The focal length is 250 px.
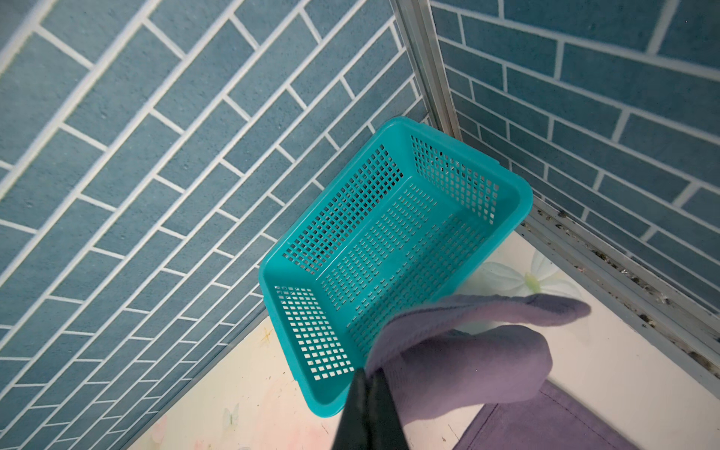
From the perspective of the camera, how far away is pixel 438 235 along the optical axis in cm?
42.0

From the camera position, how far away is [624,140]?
225mm

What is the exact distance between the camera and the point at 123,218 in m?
0.317

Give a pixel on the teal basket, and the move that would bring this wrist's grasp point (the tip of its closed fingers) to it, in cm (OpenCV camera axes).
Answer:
(265, 281), offset (-16.3, 2.4, 32.3)

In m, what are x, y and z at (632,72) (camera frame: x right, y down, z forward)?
(0.195, -0.111, 0.185)

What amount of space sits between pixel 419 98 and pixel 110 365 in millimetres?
700

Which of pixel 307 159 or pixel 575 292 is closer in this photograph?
pixel 575 292

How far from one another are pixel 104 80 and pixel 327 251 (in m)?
0.343

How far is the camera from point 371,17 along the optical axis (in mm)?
321

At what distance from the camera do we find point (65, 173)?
0.265 meters

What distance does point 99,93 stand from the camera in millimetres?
242

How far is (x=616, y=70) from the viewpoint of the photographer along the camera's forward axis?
0.192 metres

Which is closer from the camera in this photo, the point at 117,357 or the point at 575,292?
the point at 575,292

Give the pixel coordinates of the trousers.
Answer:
[467, 350]

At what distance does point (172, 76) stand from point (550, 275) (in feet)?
1.602

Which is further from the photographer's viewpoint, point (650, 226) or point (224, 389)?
point (224, 389)

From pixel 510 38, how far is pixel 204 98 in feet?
1.079

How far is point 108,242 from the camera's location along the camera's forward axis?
1.067 ft

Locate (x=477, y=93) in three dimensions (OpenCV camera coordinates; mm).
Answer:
(160, -185, 358)
